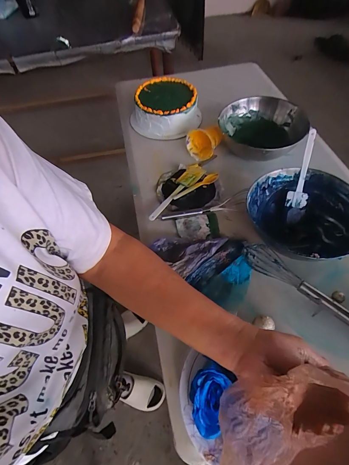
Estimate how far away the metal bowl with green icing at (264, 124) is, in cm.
77.8
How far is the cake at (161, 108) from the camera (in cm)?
86.7
